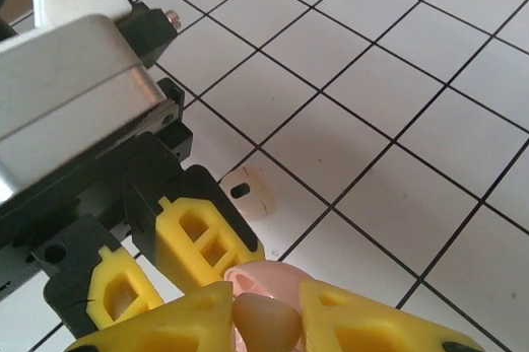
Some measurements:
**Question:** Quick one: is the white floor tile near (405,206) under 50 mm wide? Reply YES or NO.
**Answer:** NO

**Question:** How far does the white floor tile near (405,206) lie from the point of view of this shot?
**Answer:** about 38.0 cm

